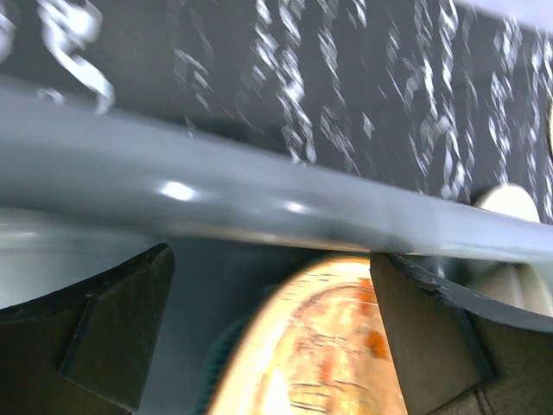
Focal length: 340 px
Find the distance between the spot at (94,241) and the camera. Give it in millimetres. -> 188 mm
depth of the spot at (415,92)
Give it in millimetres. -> 330 mm
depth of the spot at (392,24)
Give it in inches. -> 12.0 in
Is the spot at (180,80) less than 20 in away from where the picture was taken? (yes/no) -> Yes
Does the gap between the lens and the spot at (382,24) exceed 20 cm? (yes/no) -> Yes
